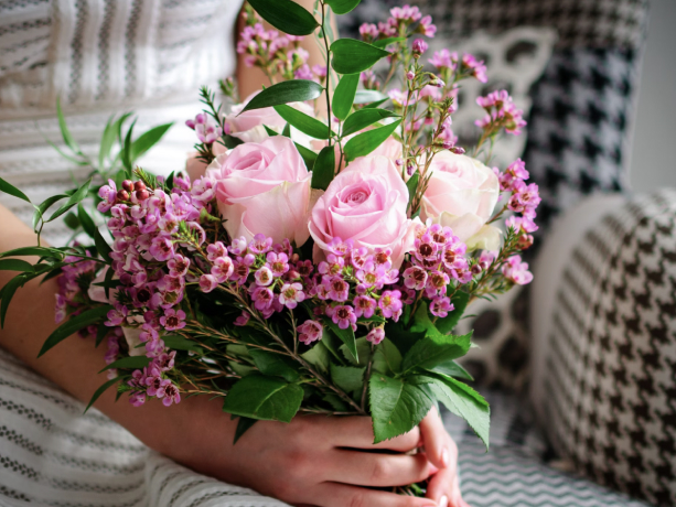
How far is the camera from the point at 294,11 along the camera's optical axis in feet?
1.28

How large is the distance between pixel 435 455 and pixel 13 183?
560 millimetres

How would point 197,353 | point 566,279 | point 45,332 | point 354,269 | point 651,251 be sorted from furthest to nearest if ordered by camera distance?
point 566,279
point 651,251
point 45,332
point 197,353
point 354,269

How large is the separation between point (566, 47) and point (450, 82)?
691 mm

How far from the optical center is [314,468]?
0.52m

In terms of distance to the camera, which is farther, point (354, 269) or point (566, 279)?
point (566, 279)

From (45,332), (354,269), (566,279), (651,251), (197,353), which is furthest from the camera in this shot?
(566,279)

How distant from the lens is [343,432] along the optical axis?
51 cm

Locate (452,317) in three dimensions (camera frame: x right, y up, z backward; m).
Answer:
(0.09, -0.05, -0.50)

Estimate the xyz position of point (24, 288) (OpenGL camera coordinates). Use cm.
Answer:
(-30, -3, -59)

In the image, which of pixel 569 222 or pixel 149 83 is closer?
pixel 149 83

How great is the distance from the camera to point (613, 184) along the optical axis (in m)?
1.10

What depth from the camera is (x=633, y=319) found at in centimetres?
80

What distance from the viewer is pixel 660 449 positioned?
2.49 ft

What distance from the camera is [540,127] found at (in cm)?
112

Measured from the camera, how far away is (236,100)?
1.97 feet

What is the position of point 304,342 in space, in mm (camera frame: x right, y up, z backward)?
(-22, -58, -408)

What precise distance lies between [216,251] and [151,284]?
57mm

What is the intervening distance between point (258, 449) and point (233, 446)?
24mm

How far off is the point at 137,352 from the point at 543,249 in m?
0.82

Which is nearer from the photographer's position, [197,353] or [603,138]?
[197,353]

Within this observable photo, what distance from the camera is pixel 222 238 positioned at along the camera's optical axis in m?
0.44

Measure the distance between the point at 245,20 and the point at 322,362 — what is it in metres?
0.31
